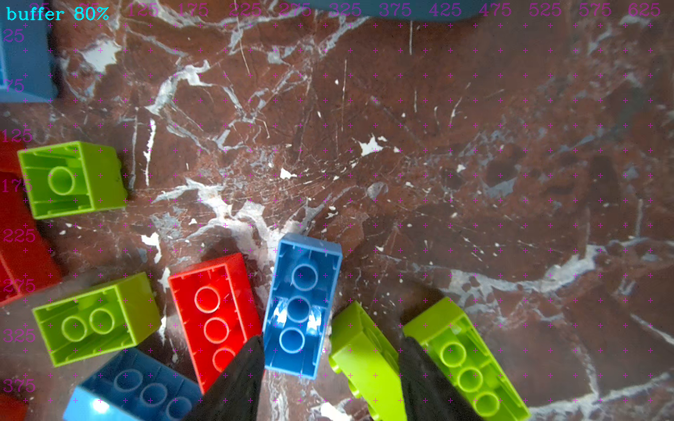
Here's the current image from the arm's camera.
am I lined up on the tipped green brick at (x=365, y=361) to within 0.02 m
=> no
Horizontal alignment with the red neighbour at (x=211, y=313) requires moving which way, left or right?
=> left
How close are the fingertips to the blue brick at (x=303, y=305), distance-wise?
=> 0.033 m
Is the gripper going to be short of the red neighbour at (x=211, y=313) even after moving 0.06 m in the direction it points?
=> no
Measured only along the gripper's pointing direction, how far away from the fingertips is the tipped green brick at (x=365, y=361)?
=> 0.010 m
